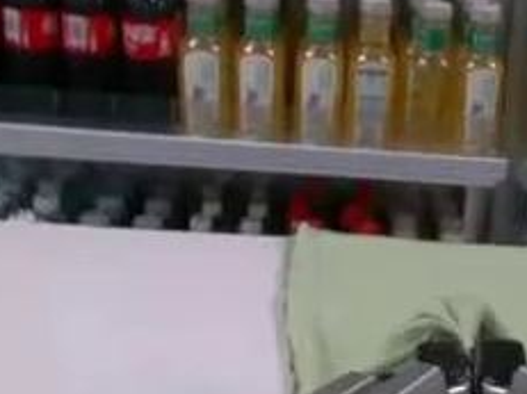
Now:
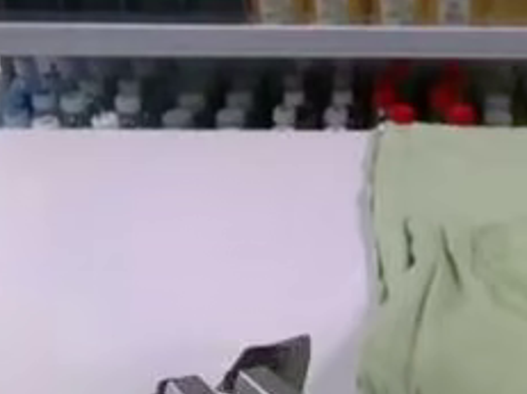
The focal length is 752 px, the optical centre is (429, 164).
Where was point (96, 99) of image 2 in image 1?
[15, 196]
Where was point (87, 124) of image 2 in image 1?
[5, 219]
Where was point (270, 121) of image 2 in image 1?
[187, 227]
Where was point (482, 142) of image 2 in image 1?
[389, 250]
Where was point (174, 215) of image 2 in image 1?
[105, 300]
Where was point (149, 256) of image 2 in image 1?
[82, 334]
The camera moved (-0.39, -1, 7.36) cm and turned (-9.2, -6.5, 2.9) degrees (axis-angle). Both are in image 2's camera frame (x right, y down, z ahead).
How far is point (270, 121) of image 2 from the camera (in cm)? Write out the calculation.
In image 1: (187, 227)
Lens distortion: small
Corrected for the turn = (187, 227) rotated by (9.2, 6.5, -2.9) degrees = (279, 116)
Shift in x = 279 - 270 = 9 px, too small to triangulate
Depth by eye ≈ 108.8 cm
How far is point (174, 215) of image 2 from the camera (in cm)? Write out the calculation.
In image 1: (105, 300)
Lens distortion: small
Corrected for the turn = (105, 300) rotated by (9.2, 6.5, -2.9) degrees = (210, 188)
Shift in x = 210 - 174 = 36 px
Pixels from centre = 210 - 429 = -219 px
Depth = (focal length × move right - pixels from centre × move ahead) / shift = (752 × (-0.39) - (-219) × 7.36) / 36 = (-293.28 - (-1611.84)) / 36 = 1318.56 / 36 = 36.6 cm
